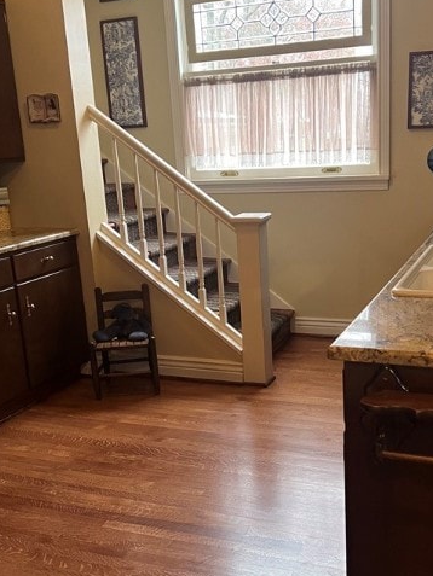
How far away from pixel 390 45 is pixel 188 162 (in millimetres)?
1595

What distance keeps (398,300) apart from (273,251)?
9.68ft

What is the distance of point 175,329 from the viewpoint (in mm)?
3886

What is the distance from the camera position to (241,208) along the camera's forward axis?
470 centimetres

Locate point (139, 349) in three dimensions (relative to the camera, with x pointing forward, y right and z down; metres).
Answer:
(3.93, -0.46, 0.37)

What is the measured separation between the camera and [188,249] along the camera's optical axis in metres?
4.75

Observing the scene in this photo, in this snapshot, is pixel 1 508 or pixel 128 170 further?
pixel 128 170

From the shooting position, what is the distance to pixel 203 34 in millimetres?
4591

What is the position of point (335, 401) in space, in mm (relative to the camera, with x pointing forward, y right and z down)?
(3452, 640, 611)

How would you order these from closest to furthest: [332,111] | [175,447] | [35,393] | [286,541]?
[286,541] < [175,447] < [35,393] < [332,111]

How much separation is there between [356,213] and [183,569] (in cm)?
283

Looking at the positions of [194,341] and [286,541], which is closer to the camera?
[286,541]

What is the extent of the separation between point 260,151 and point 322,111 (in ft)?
1.66

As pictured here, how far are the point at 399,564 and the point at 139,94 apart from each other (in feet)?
13.2

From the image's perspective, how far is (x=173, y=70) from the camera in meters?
4.66

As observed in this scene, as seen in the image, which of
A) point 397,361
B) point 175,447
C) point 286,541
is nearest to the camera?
point 397,361

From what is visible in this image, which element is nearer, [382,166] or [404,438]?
[404,438]

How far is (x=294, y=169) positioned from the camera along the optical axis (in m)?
4.49

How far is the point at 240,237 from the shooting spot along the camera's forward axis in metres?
3.54

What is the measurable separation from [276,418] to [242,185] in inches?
76.6

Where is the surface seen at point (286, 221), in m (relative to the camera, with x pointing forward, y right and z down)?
(4.58, 0.49, -0.47)

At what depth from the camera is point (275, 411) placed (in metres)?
3.38

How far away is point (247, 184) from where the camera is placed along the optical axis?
4.62 meters
